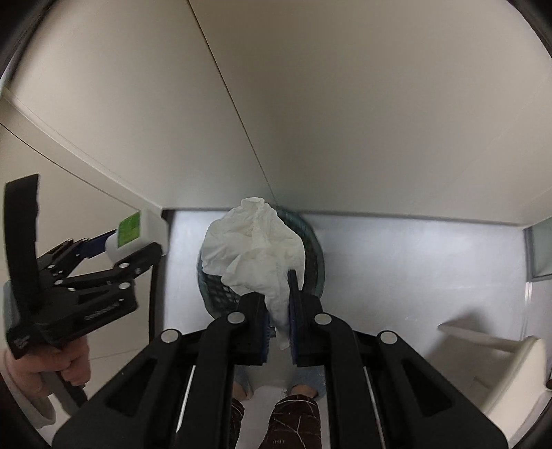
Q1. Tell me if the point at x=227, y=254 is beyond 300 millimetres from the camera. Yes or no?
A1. no

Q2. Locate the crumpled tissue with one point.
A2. x=255, y=238

